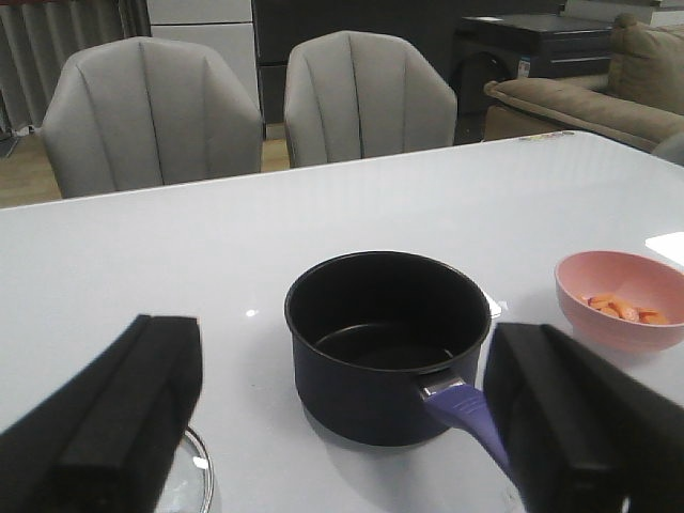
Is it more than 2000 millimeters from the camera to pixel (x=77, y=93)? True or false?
false

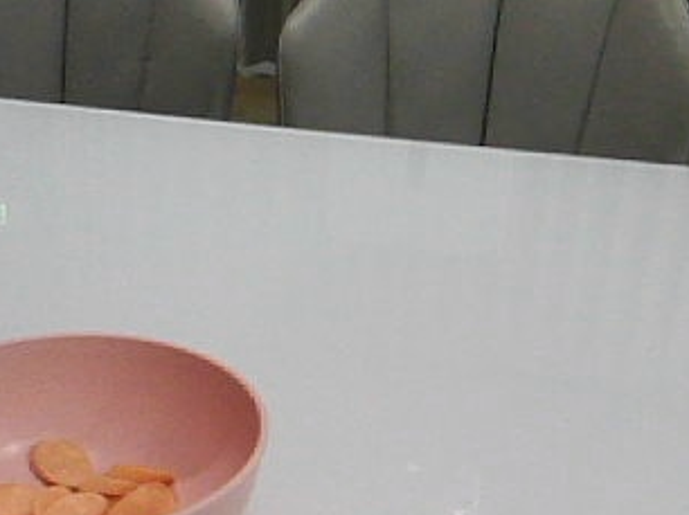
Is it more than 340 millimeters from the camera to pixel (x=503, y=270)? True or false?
true

